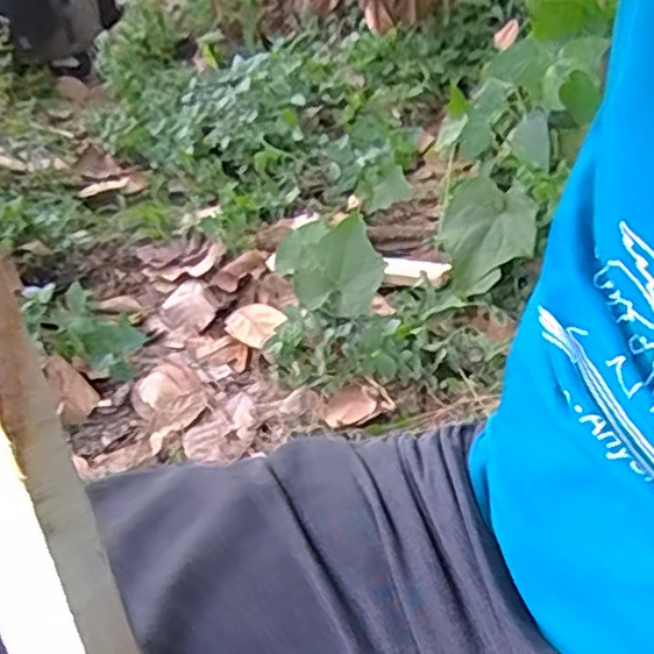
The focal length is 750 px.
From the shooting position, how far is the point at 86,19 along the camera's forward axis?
228.9cm

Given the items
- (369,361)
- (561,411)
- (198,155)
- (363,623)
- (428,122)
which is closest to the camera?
(561,411)

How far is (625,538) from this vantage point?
0.241 meters

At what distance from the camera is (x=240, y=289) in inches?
44.58

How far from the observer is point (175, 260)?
1232 millimetres

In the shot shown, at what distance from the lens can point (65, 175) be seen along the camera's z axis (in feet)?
4.981

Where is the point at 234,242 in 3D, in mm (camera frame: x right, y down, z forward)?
(-144, -127, 1236)

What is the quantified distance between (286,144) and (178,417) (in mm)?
780

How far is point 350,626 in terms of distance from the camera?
359mm

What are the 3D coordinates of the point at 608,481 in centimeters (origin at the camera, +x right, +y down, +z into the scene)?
(9.7, 5.4, 24.7)

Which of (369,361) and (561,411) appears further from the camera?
(369,361)

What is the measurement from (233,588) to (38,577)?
0.156 metres

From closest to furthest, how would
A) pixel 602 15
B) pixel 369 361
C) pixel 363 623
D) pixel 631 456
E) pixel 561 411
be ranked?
pixel 631 456, pixel 561 411, pixel 363 623, pixel 369 361, pixel 602 15

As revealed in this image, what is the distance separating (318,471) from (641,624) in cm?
22.1

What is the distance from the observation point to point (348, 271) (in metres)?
1.018

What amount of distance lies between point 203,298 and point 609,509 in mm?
924

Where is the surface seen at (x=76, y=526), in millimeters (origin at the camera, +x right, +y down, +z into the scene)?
(-85, 69, 254)

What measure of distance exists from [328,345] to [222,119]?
74.0 cm

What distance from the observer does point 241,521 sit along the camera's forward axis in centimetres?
39.9

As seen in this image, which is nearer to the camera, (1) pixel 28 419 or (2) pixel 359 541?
(1) pixel 28 419

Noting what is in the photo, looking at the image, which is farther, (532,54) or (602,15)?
(602,15)

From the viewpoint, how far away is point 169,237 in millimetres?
1296

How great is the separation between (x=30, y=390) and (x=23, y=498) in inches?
1.46
